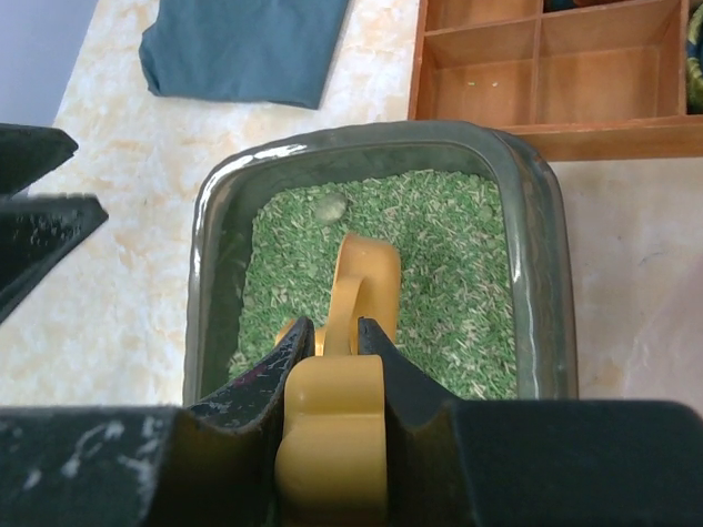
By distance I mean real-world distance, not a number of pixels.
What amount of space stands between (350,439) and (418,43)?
334 mm

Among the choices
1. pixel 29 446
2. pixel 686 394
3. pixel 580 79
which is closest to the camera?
pixel 29 446

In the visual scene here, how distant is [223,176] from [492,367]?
224mm

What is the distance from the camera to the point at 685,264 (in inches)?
11.18

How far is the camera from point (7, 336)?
52.3 cm

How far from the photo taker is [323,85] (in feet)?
1.36

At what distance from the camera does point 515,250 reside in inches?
8.80

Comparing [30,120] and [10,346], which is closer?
[10,346]

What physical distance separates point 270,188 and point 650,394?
0.29 meters

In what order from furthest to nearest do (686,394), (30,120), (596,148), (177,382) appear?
(30,120) → (177,382) → (596,148) → (686,394)

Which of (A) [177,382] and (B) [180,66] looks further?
(B) [180,66]

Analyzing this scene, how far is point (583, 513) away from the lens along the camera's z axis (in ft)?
0.11

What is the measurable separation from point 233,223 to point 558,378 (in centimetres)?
26.3

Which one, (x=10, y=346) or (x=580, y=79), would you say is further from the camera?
(x=10, y=346)

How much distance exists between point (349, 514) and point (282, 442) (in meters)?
0.02

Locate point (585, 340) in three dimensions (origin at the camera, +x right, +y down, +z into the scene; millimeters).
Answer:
(161, 53, 297)

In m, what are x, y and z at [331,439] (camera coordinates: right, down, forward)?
(-0.003, 0.030, 0.072)

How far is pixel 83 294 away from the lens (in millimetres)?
487

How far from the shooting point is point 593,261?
0.30 meters

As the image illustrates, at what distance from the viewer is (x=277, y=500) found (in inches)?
2.82

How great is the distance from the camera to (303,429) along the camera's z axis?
0.07 metres

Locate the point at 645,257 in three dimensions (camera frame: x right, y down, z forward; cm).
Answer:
(20.0, -0.4, 29.3)

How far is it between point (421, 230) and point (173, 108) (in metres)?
0.33
